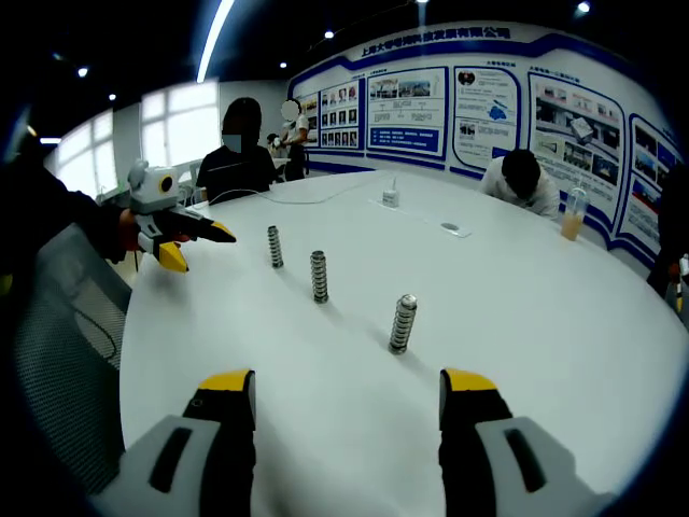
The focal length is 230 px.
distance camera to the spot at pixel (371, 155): 273.4 cm
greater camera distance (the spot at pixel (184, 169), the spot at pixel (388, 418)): The spot at pixel (184, 169)
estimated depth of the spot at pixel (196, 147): 310.4 cm
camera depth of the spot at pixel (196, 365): 15.9 cm
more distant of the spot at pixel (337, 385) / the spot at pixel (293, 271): The spot at pixel (293, 271)
